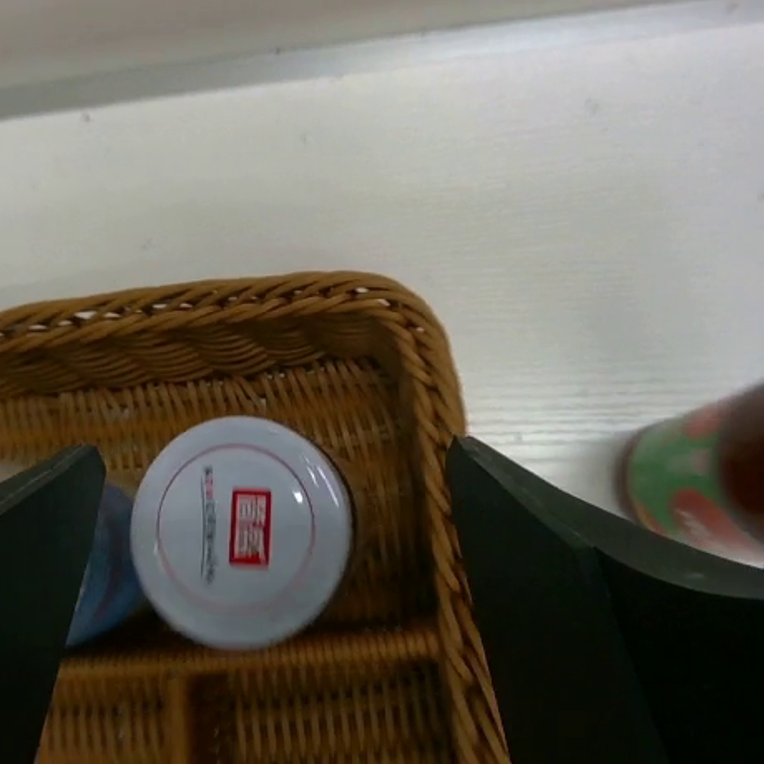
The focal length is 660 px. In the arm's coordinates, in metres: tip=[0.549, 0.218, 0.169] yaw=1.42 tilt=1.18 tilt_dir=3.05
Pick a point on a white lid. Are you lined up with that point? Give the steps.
White lid: at (241, 528)
Where the gripper would land, going straight down: (294, 473)
Offset right in the picture ≈ -0.015 m
Offset up in the picture ≈ -0.014 m
Picture right, in the arm's axes = (cos(yaw), sin(yaw)) = (cos(1.42), sin(1.42)) = (0.150, 0.989)
Picture up, in the arm's axes = (-sin(yaw), cos(yaw)) = (-0.989, 0.150)
Move = offset right × picture right + offset up × picture up = -0.015 × (0.150, 0.989) + (-0.014) × (-0.989, 0.150) = (0.012, -0.017) m
New position = tip + move = (0.549, 0.218) + (0.012, -0.017) = (0.561, 0.201) m
Distance to move = √(0.012² + (-0.017)²) = 0.021 m
Lined up (within 0.02 m)? 0.021 ≥ 0.02, so no
